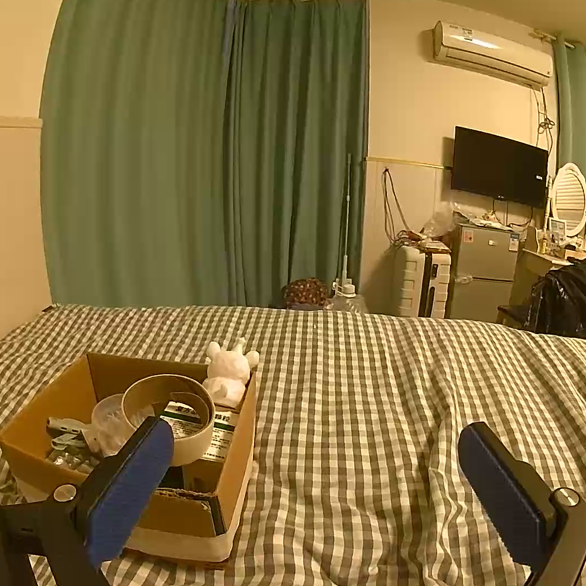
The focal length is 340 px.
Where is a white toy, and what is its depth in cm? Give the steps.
Position in the image: (229, 369)
Opposite edges: (207, 369), (249, 373)
Size in pixels = sqrt((249 - 207)^2 + (373 - 369)^2) = 42 px
Real size ≈ 4.3 cm
Distance = focal length * real size / size in pixels = 340 * 4.3 / 42 = 34.8 cm
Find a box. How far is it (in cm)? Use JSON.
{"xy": [183, 524], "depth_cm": 20.4}
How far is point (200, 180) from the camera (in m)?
1.740
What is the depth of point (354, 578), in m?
0.236
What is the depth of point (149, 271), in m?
1.308
